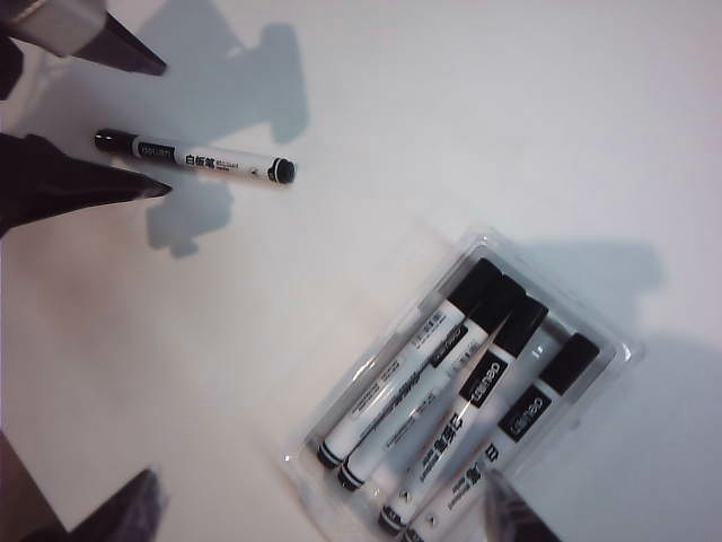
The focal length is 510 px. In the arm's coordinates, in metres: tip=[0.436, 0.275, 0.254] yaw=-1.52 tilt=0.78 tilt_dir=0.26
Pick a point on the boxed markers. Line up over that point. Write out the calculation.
Boxed markers: pixel (434, 384)
Going straight down, the gripper lands at: (423, 411)
Offset right in the picture ≈ 0.007 m
Offset up in the picture ≈ 0.014 m
Picture right, in the arm's axes = (cos(yaw), sin(yaw)) = (cos(-1.52), sin(-1.52)) = (0.051, -0.999)
Picture up, in the arm's axes = (-sin(yaw), cos(yaw)) = (0.999, 0.051)
Move = offset right × picture right + offset up × picture up = 0.007 × (0.051, -0.999) + 0.014 × (0.999, 0.051) = (0.014, -0.006) m
New position = tip + move = (0.436, 0.275) + (0.014, -0.006) = (0.450, 0.269) m
Distance to move = √(0.014² + (-0.006)²) = 0.015 m
Lined up already (within 0.02 m)? 0.015 < 0.02, so yes
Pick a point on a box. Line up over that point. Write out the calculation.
Box: pixel (544, 337)
Going straight down, the gripper lands at: (423, 411)
Offset right in the picture ≈ 0.064 m
Offset up in the picture ≈ 0.040 m
Picture right, in the arm's axes = (cos(yaw), sin(yaw)) = (cos(-1.52), sin(-1.52)) = (0.051, -0.999)
Picture up, in the arm's axes = (-sin(yaw), cos(yaw)) = (0.999, 0.051)
Move = offset right × picture right + offset up × picture up = 0.064 × (0.051, -0.999) + 0.040 × (0.999, 0.051) = (0.043, -0.062) m
New position = tip + move = (0.436, 0.275) + (0.043, -0.062) = (0.479, 0.213) m
Distance to move = √(0.043² + (-0.062)²) = 0.075 m
Lined up already (within 0.02 m)? 0.075 ≥ 0.02, so no
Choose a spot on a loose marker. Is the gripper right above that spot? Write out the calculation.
Loose marker: pixel (193, 159)
Going straight down, the gripper lands at: (423, 411)
Offset right in the picture ≈ -0.148 m
Offset up in the picture ≈ 0.154 m
Picture right, in the arm's axes = (cos(yaw), sin(yaw)) = (cos(-1.52), sin(-1.52)) = (0.051, -0.999)
Picture up, in the arm's axes = (-sin(yaw), cos(yaw)) = (0.999, 0.051)
Move = offset right × picture right + offset up × picture up = -0.148 × (0.051, -0.999) + 0.154 × (0.999, 0.051) = (0.146, 0.156) m
New position = tip + move = (0.436, 0.275) + (0.146, 0.156) = (0.582, 0.431) m
Distance to move = √(0.146² + 0.156²) = 0.214 m
Lined up (within 0.02 m)? 0.214 ≥ 0.02, so no
